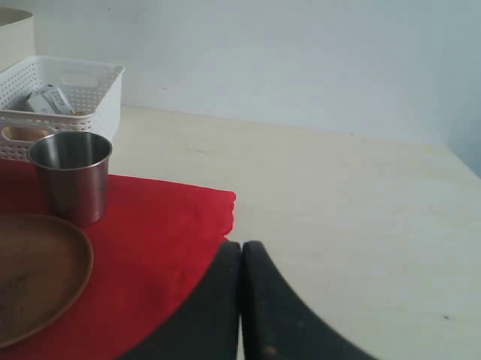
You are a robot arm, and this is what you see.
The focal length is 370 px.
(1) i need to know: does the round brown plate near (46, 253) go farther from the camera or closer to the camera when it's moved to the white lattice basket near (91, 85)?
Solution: farther
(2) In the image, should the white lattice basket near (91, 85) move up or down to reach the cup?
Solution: down
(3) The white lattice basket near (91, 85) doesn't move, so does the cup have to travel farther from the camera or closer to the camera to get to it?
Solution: farther
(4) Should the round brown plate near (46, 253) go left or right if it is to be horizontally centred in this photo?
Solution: right
